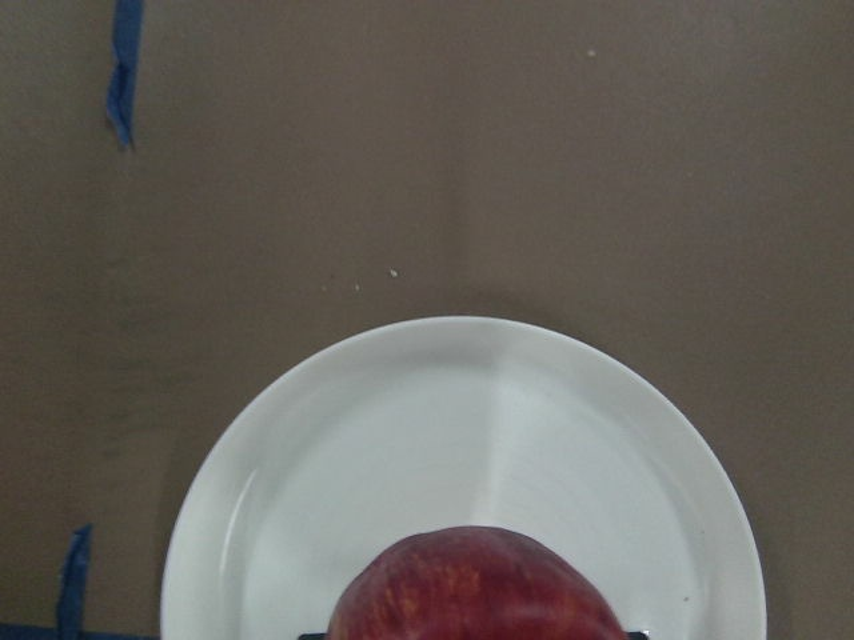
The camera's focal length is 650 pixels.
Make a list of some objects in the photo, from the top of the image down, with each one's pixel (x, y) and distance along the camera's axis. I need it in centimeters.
- blue tape strip: [127, 20]; 25.4 cm
- white plate: [384, 435]; 24.0 cm
- blue tape strip: [70, 604]; 24.2 cm

